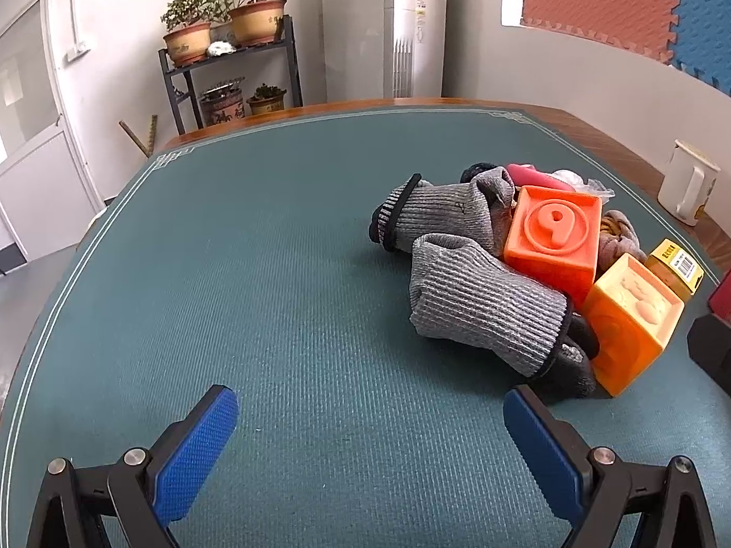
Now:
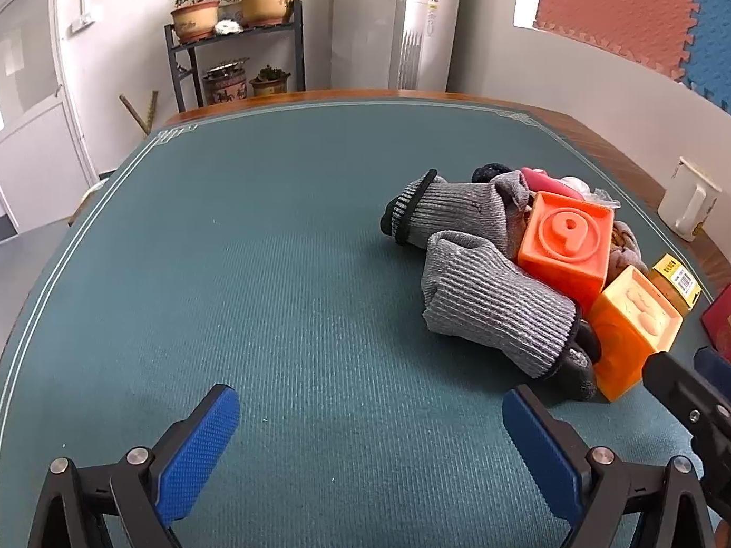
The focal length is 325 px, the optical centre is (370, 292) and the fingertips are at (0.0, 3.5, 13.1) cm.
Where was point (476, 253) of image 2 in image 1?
[459, 253]
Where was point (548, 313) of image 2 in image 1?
[537, 308]
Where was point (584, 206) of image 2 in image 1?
[570, 196]
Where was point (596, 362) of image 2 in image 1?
[593, 356]
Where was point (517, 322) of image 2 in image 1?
[504, 320]
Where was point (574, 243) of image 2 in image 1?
[561, 235]
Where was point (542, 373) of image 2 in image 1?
[534, 371]
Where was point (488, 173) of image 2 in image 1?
[474, 172]
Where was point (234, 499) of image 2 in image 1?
[228, 506]
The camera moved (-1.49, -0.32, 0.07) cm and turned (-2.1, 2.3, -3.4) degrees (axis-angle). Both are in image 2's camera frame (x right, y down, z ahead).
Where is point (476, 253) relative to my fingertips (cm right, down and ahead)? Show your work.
In image 1: (459, 253)
Lens distortion: small
Corrected for the turn = (459, 253) rotated by (2.1, -2.3, 3.4) degrees = (448, 246)
Shift in x = 448 - 476 = -28 px
Pixels from centre = 448 - 370 = 78 px
Depth = (focal length * move right - pixels from centre * move ahead) / shift = (325 * (-1.49) - 78 * 0.07) / (-28) = (-484.25 - 5.46) / (-28) = -489.71 / (-28) = 17.5 cm
Right of the camera: about 6.0 cm
Down from the camera: about -2.2 cm
Offset = (right, down, depth) - fingertips = (6.0, -2.2, 17.5) - (0.0, 3.5, 13.1) = (6.0, -5.7, 4.4) cm
Between the fingers? no
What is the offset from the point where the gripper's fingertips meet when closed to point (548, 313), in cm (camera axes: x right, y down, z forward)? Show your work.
In image 1: (537, 308)
Lens distortion: too large to triangulate
Depth by eye: about 14.6 cm
Right of the camera: about 9.0 cm
Down from the camera: about 1.0 cm
Offset = (right, down, depth) - fingertips = (9.0, 1.0, 14.6) - (0.0, 3.5, 13.1) = (9.0, -2.5, 1.5) cm
Between the fingers? no
